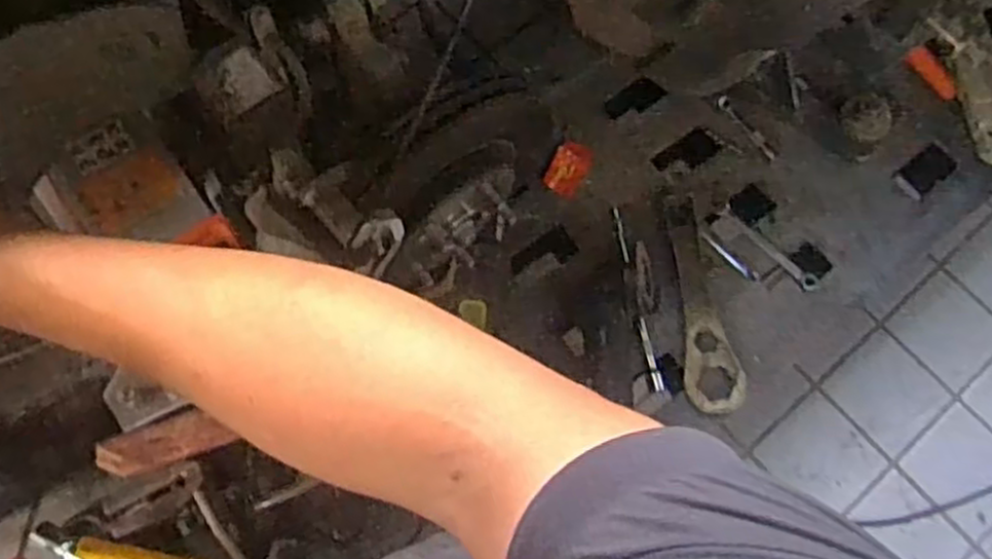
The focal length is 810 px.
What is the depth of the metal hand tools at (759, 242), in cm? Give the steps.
Opposite edges: (716, 214), (815, 289)
Actual span: about 19.1 cm
Apparent span = sqrt((815 - 716)^2 + (289 - 214)^2) = 124 px
Distance from the camera = focal length * actual span / apparent span = 810 * 19.1 / 124 = 124.8 cm
